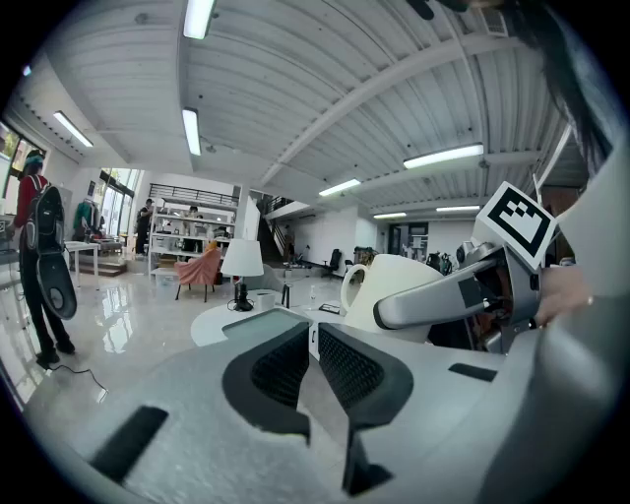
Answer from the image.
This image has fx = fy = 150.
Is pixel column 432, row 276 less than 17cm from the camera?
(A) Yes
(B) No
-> (A)
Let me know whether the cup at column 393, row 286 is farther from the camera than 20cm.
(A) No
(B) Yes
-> (A)
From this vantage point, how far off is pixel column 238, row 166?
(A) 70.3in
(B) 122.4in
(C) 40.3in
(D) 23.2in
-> (B)
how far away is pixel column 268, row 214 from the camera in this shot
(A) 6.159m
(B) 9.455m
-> (A)
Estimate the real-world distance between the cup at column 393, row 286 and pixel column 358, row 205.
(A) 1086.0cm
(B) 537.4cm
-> (B)
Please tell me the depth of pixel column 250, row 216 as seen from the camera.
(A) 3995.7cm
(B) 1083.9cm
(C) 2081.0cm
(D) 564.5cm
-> (D)
